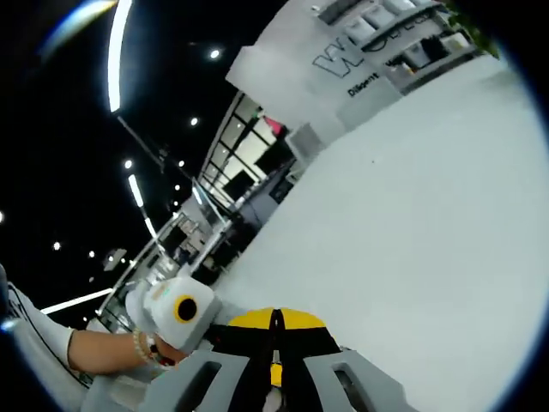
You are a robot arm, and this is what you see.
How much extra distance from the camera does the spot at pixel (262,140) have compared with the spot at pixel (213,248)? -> It's 2907 mm farther away.
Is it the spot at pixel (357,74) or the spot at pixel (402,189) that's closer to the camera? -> The spot at pixel (402,189) is the nearer one.
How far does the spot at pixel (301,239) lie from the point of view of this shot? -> 403 mm.
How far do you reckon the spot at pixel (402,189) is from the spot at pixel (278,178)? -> Somewhere around 2090 mm.
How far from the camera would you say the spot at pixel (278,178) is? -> About 2273 mm.
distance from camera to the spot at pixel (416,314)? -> Its depth is about 108 mm.
